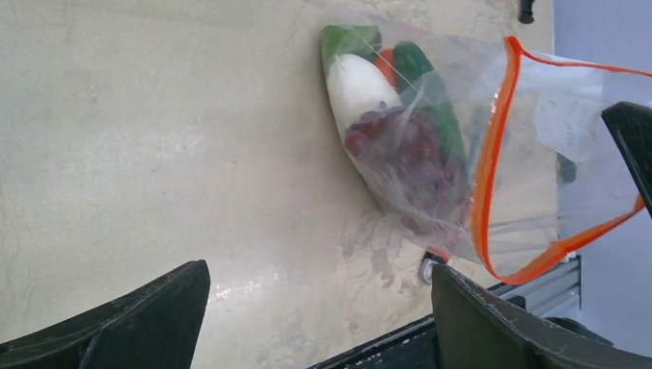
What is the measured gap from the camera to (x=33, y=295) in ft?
0.892

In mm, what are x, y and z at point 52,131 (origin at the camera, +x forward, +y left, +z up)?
(278, 180, 35)

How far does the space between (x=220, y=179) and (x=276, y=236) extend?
0.240 feet

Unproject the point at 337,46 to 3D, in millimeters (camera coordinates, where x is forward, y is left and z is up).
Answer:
(382, -11, 125)

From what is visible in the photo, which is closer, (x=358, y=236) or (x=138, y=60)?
(x=138, y=60)

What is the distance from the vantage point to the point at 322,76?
0.401 m

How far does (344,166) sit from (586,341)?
1.133 ft

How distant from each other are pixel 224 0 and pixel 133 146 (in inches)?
5.50

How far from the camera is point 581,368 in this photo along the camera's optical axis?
0.058m

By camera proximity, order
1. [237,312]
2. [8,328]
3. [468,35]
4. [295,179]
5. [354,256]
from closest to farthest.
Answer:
[8,328] < [237,312] < [295,179] < [354,256] < [468,35]

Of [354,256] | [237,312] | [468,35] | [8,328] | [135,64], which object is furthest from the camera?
[468,35]

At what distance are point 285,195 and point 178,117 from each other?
0.371 feet

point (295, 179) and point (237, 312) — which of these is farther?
point (295, 179)

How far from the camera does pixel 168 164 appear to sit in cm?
32.1

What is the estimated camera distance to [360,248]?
433 mm

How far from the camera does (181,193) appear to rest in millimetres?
326

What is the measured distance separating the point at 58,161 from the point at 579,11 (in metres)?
0.773

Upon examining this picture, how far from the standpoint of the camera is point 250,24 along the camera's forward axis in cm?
35.8

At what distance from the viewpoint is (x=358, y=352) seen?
432 mm

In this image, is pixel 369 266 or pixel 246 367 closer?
pixel 246 367

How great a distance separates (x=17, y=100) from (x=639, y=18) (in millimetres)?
780

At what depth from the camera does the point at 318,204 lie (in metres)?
0.401

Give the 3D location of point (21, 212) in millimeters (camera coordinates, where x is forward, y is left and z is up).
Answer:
(269, 195, -18)
